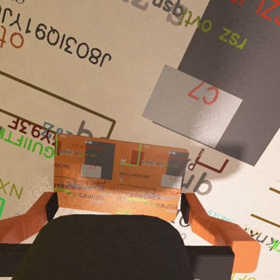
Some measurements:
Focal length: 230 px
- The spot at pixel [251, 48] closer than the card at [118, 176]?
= yes
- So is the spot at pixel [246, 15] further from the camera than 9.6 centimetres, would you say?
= yes
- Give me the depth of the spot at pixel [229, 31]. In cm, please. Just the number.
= 12.5
